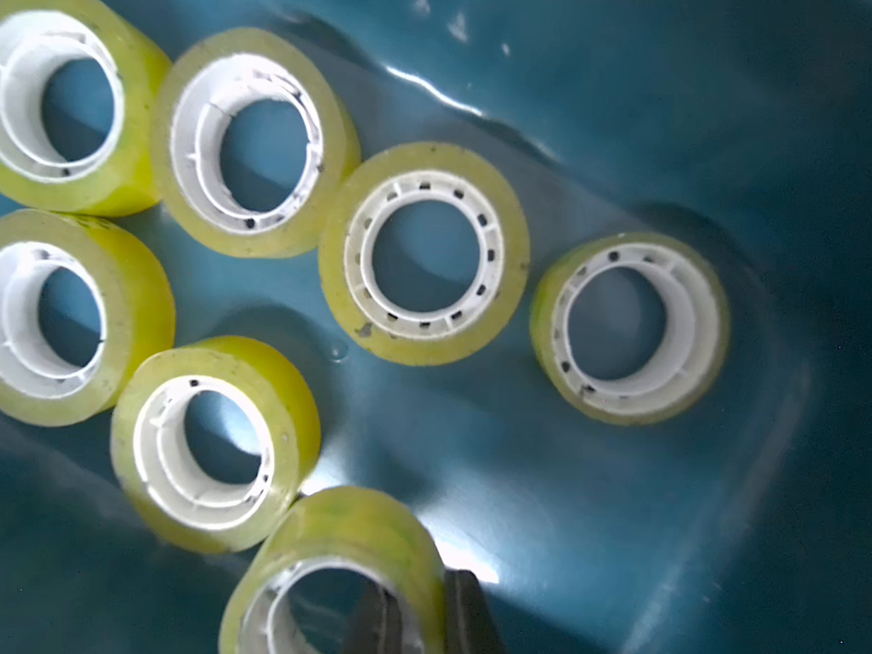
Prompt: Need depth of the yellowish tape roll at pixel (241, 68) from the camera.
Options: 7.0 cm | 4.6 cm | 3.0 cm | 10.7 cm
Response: 10.7 cm

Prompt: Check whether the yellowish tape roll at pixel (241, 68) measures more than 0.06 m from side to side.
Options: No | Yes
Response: No

